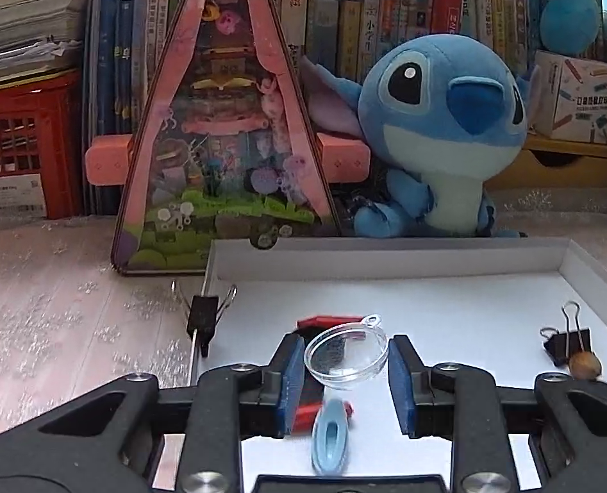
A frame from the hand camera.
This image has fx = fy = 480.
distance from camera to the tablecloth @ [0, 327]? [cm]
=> ~28.0 centimetres
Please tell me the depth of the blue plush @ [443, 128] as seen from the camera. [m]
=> ~0.338 metres
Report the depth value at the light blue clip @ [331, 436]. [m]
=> ~0.220 metres
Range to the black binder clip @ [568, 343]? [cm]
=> ~28.0 centimetres
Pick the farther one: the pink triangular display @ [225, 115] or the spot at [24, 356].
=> The pink triangular display @ [225, 115]
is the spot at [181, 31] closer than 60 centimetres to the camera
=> Yes
